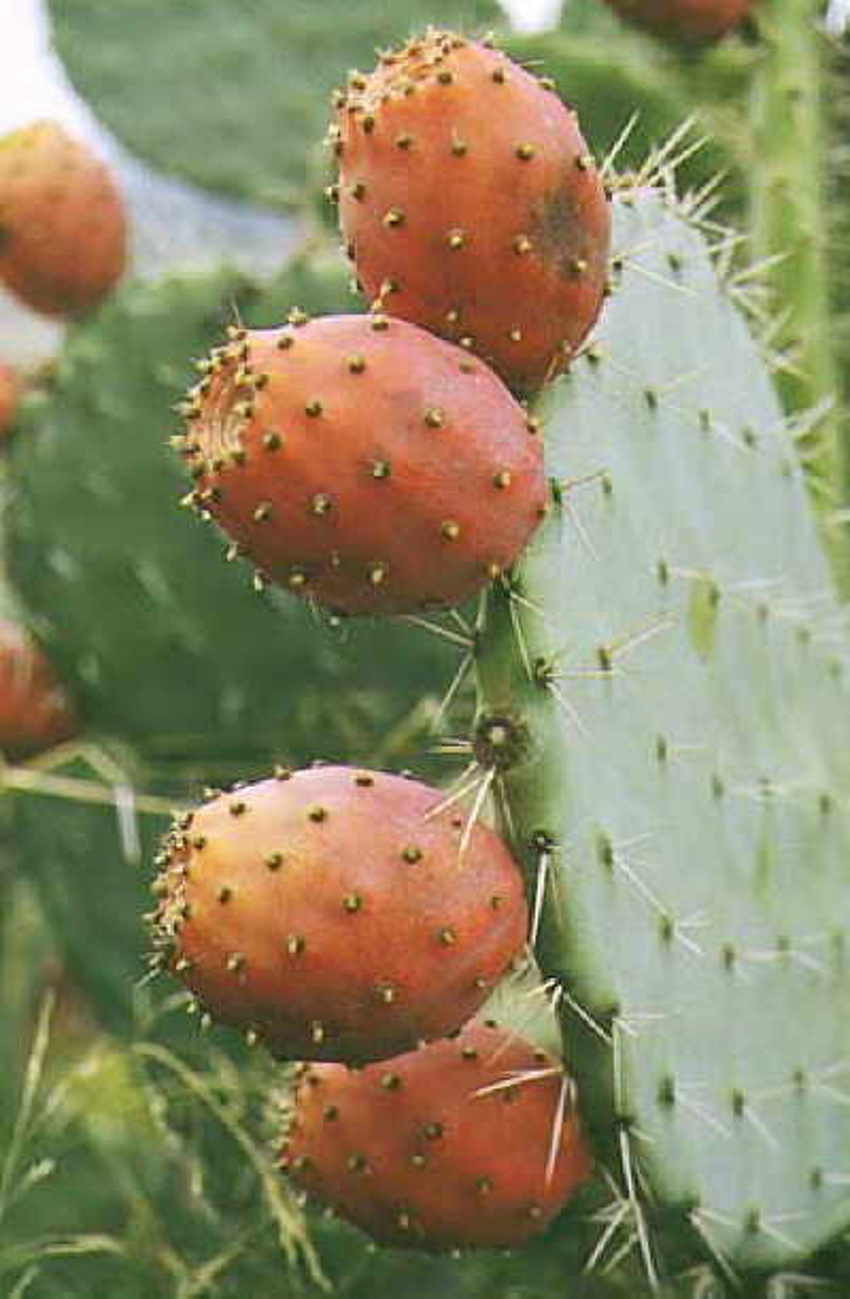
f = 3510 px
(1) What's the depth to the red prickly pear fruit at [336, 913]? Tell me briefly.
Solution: I'd estimate 68.9 cm.
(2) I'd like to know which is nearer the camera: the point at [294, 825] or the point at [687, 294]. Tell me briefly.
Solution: It looks like the point at [294, 825] is nearer.
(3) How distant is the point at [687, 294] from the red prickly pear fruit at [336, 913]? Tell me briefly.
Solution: That's roughly 23.5 cm.
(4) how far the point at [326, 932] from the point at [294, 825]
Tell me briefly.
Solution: About 2.3 cm.
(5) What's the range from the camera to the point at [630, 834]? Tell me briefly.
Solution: Its depth is about 76.9 cm.
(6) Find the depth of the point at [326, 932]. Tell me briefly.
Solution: The point at [326, 932] sits about 68.9 cm away.
